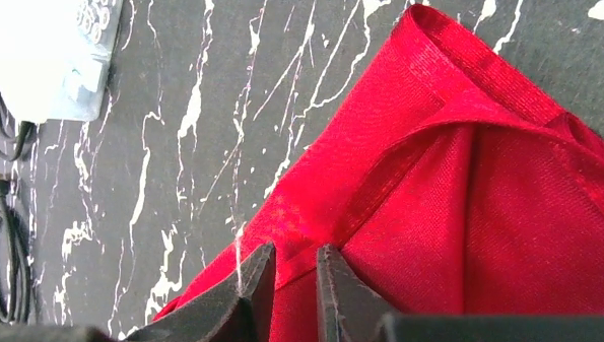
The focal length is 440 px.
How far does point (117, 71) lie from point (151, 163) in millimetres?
70

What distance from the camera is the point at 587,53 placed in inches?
4.01

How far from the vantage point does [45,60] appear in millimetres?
266

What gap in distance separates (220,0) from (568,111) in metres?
0.152

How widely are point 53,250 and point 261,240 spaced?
0.925 feet

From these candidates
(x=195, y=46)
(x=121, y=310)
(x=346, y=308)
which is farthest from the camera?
(x=121, y=310)

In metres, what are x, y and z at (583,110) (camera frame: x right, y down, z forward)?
(0.066, -0.014, 0.102)

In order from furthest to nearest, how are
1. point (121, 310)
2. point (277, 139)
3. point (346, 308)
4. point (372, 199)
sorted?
point (121, 310), point (277, 139), point (372, 199), point (346, 308)

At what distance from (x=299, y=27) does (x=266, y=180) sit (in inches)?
2.35

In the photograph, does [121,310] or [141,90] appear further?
[121,310]

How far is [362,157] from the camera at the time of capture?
130 mm

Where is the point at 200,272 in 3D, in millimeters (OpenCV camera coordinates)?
(-49, 50, 212)

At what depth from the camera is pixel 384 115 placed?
0.124 meters

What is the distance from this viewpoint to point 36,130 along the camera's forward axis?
390 mm

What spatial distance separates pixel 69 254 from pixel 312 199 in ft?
0.885

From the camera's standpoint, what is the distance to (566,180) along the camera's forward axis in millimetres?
95

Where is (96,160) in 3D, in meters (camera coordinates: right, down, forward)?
(-0.136, -0.006, 0.297)

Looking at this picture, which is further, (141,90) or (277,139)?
(141,90)

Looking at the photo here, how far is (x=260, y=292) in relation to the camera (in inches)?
4.62

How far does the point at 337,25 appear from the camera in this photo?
155mm

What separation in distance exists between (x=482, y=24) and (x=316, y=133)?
6.5 cm

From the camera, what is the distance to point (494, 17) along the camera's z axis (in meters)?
0.117

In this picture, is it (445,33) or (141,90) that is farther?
(141,90)
